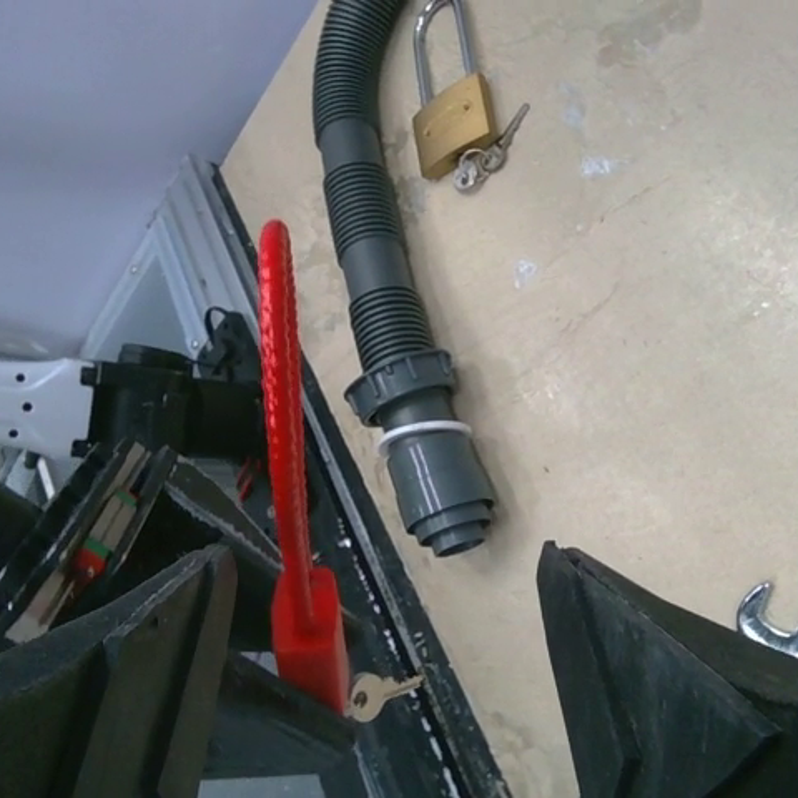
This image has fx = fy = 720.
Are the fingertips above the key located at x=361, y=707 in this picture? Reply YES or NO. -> YES.
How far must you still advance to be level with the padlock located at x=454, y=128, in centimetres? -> I'd say 35.8 cm.
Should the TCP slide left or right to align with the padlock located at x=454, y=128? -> Confirmed: right.
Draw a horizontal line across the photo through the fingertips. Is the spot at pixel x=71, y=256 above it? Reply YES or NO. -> YES.
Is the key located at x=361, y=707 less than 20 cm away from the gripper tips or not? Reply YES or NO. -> YES
